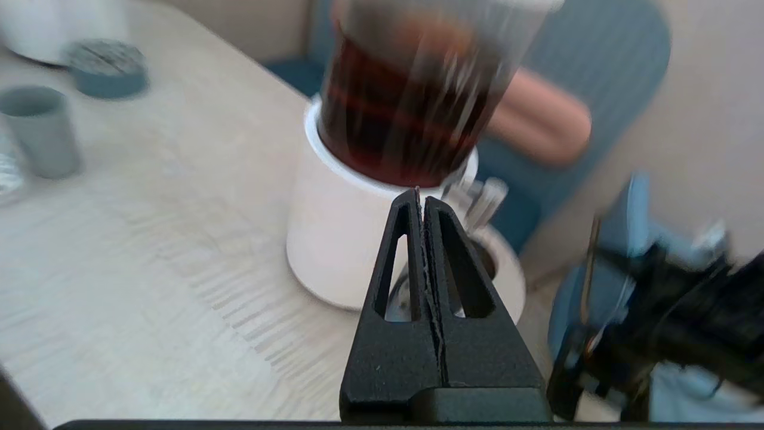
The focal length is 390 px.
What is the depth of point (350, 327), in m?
0.544
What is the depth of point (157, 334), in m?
0.474
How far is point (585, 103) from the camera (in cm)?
116.3
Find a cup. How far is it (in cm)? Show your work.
Position in the image: (33, 105)
Endpoints: (28, 86), (51, 178)
Size in pixels = sqrt((51 - 28)^2 + (178 - 86)^2) = 95 px
Real size ≈ 13.0 cm
Distance = focal length * real size / size in pixels = 390 * 13.0 / 95 = 53.4 cm
